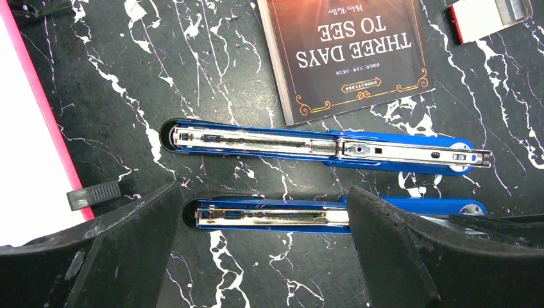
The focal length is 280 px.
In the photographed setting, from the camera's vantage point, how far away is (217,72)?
0.236 metres

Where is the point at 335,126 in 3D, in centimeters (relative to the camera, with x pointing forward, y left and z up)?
(25.3, -6.3, 2.7)

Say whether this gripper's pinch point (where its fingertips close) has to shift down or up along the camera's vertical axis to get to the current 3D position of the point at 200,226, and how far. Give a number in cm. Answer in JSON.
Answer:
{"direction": "down", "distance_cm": 3.7}

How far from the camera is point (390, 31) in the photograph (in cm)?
24.5

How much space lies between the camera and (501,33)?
0.272 m

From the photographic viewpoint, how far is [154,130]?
0.758ft

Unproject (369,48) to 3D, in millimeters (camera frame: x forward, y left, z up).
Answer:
(243, -91, 95)

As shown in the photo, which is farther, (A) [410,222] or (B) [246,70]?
(B) [246,70]

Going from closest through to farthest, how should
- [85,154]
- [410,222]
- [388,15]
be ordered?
[410,222]
[85,154]
[388,15]

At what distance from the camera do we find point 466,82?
10.60 inches

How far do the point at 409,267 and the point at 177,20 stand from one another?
0.237m

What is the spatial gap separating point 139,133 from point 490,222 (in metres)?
0.269

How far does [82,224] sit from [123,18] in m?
0.196

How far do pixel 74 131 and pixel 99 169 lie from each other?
0.117 ft

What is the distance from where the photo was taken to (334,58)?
0.777 feet

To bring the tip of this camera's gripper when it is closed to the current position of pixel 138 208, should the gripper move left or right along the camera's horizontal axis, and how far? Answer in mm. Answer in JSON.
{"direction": "left", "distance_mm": 46}

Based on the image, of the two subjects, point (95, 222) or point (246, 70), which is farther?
point (246, 70)

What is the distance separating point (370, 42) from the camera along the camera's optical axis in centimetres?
24.3

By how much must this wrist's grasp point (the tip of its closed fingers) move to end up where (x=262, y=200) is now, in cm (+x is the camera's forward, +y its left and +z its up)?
(8.2, 0.2, -1.9)

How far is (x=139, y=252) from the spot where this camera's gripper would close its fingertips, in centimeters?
6.8

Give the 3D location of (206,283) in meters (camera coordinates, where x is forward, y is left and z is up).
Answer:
(0.244, 0.053, -0.112)

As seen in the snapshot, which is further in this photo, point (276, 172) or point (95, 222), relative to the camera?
point (276, 172)

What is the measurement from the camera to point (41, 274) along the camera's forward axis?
58mm

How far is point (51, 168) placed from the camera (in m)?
0.179

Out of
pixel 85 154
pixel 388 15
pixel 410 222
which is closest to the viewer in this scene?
pixel 410 222

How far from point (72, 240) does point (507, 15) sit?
379 mm

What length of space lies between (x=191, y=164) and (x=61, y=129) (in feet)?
0.347
